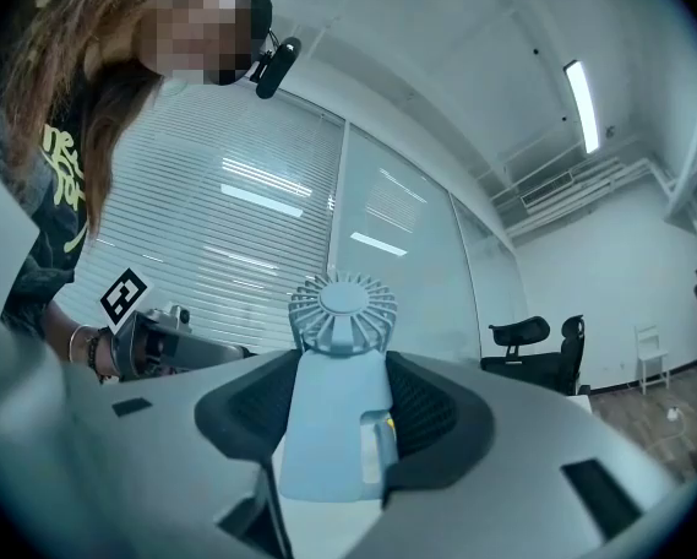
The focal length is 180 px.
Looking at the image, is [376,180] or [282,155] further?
[376,180]

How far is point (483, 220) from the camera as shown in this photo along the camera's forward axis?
184.9 cm

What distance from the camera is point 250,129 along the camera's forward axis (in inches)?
24.28

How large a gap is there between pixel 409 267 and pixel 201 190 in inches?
35.52

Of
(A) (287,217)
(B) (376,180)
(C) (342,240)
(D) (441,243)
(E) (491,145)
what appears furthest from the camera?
(E) (491,145)

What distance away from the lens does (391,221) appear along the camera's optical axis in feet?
2.926

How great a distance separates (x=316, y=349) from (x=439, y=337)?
902 millimetres

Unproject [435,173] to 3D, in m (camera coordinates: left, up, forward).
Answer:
(-0.791, 0.940, 1.412)

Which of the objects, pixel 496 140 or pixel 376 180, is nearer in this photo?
pixel 376 180

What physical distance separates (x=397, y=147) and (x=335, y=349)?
153.5 cm

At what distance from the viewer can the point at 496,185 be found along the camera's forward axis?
2353mm

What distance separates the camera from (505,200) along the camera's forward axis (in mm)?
2483

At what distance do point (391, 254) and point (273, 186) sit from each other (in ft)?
1.865

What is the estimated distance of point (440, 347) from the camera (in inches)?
32.46

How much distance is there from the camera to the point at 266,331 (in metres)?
0.487

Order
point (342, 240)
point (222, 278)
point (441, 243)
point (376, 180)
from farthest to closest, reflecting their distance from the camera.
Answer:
1. point (441, 243)
2. point (376, 180)
3. point (342, 240)
4. point (222, 278)

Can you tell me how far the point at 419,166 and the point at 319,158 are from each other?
3.072ft

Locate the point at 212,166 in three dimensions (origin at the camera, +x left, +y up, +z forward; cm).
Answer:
(49.4, 40.0, 49.9)

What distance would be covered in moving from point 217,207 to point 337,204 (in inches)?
17.60

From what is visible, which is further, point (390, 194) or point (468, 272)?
point (468, 272)

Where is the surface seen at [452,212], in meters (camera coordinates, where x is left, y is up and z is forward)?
(-0.893, 0.556, 1.390)

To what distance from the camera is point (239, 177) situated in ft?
1.797

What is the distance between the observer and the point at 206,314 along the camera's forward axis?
41.2 cm
